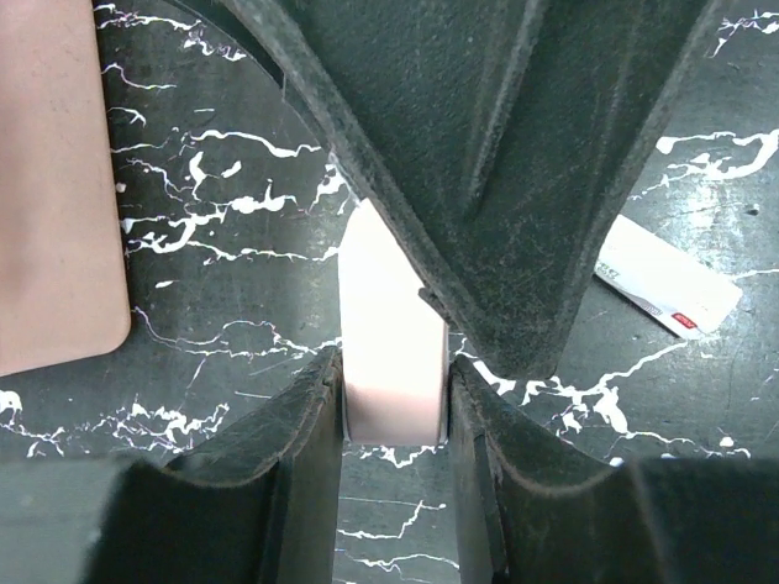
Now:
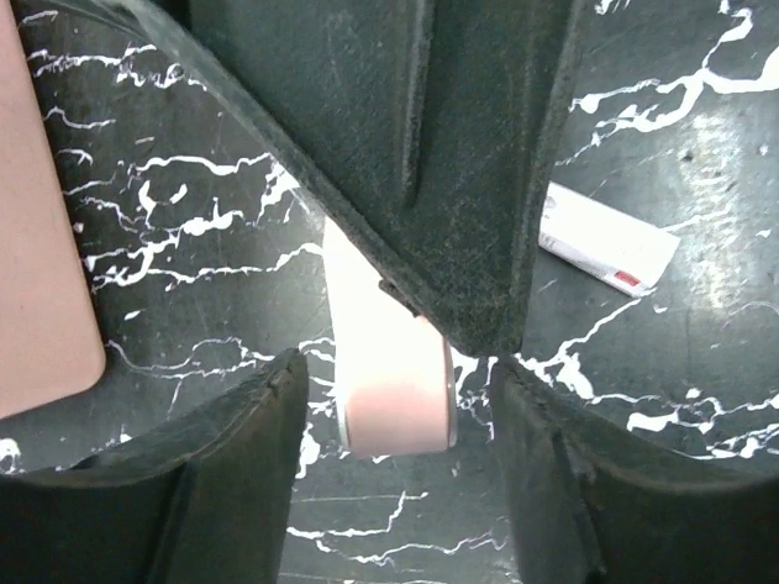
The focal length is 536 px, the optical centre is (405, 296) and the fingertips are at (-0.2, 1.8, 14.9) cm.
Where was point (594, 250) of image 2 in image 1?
[653, 287]
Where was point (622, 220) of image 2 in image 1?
[686, 262]
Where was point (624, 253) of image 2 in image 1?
[684, 296]
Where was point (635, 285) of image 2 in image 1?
[690, 329]
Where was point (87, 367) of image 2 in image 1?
[113, 330]
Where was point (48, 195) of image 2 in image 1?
[98, 150]
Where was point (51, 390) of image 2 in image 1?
[77, 349]
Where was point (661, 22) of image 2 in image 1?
[746, 76]
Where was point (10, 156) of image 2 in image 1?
[68, 104]
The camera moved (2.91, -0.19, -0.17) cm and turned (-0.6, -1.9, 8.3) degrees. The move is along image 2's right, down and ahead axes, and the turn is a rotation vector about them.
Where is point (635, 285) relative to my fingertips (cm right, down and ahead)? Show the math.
Same point in image 1: (690, 329)
Lens distortion: small
Corrected for the turn = (690, 329) rotated by (0.6, 1.9, -8.3) degrees = (715, 280)
Shift in x = 715 - 635 = 80 px
Pixels from centre = 715 - 405 = 310 px
Depth = (focal length × move right - pixels from centre × move ahead) / shift = (536 × 2.91 - 310 × (-0.17)) / 80 = (1559.76 - (-52.7)) / 80 = 1612.46 / 80 = 20.2 cm
Right of the camera = (x - centre x) × depth / focal length = (635 - 405) × 20.2 / 536 = 8.7 cm
Down from the camera = (y - centre y) × depth / focal length = (285 - 296) × 20.2 / 536 = -0.4 cm
Offset = (right, down, depth) - fingertips = (8.7, -0.4, 20.2) - (-0.2, 1.8, 14.9) = (8.9, -2.2, 5.3) cm
If I closed now, would that point be between the fingertips? no
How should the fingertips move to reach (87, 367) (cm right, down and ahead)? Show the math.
Same point in image 1: (113, 330)
Lens distortion: small
Corrected for the turn = (113, 330) rotated by (0.6, 1.9, -8.3) degrees = (143, 364)
Shift in x = 143 - 87 = 56 px
Pixels from centre = 143 - 405 = -262 px
Depth = (focal length × move right - pixels from centre × move ahead) / shift = (536 × 2.91 - (-262) × (-0.17)) / 56 = (1559.76 - 44.54) / 56 = 1515.22 / 56 = 27.1 cm
Right of the camera ≈ -16.3 cm
Down from the camera ≈ 3.6 cm
Offset = (right, down, depth) - fingertips = (-16.3, 3.6, 27.1) - (-0.2, 1.8, 14.9) = (-16.1, 1.8, 12.2) cm
If I closed now, would that point be between the fingertips? no
